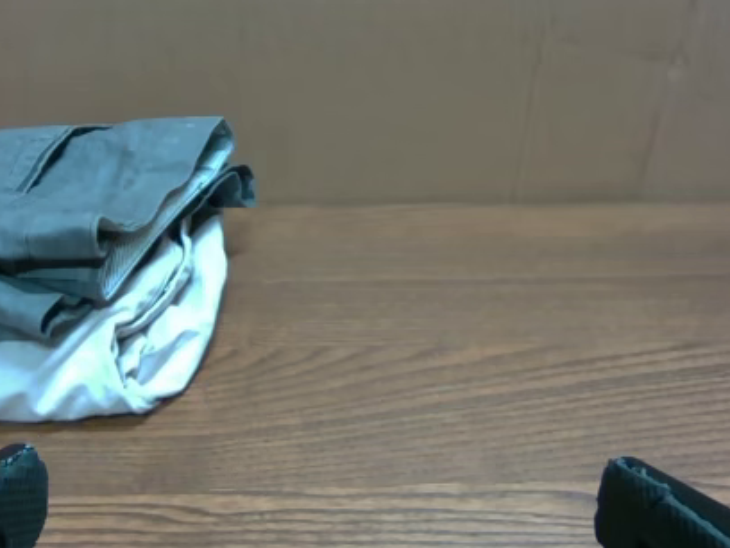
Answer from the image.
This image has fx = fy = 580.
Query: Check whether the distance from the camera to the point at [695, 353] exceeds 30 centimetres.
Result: yes
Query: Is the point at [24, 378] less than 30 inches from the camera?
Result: yes
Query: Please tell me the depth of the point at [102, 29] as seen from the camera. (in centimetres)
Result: The point at [102, 29] sits about 51.3 centimetres away.
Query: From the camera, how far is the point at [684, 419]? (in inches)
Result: Roughly 14.2 inches from the viewpoint.
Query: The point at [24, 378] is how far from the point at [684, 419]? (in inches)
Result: Around 15.1 inches, point to point.
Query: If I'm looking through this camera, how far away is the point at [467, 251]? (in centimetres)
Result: Its depth is about 54.0 centimetres.
